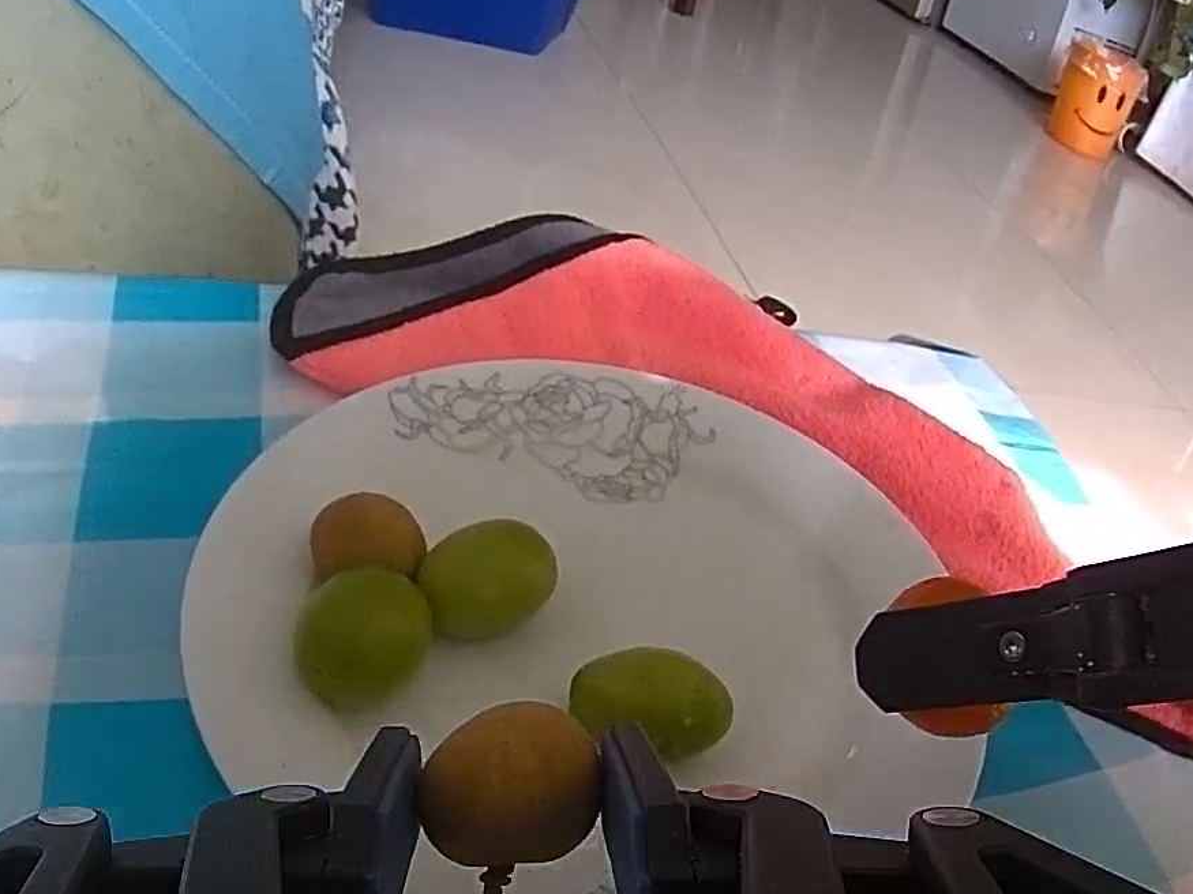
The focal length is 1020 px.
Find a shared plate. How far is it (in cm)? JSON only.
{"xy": [791, 519], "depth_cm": 29.5}
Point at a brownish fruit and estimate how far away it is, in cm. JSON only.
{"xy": [507, 785], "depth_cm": 14.1}
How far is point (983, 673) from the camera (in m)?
0.16
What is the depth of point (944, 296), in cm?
124.7
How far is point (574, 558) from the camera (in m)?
0.28
